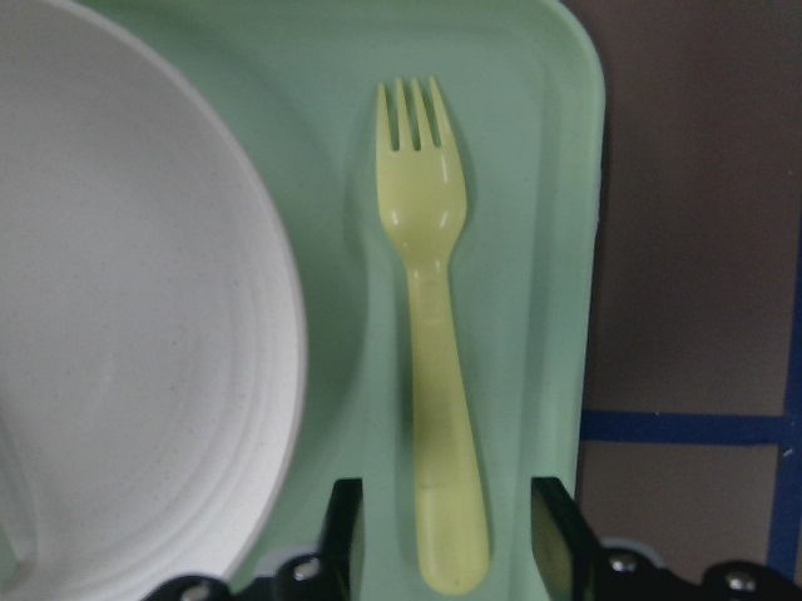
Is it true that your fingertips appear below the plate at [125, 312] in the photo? Yes.
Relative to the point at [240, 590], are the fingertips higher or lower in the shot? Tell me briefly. The fingertips are higher in the shot.
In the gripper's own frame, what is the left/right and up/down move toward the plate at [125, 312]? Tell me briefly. Shift 9.9 centimeters to the left and 5.2 centimeters up.
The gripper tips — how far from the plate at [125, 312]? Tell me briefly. Something like 11.5 centimeters.
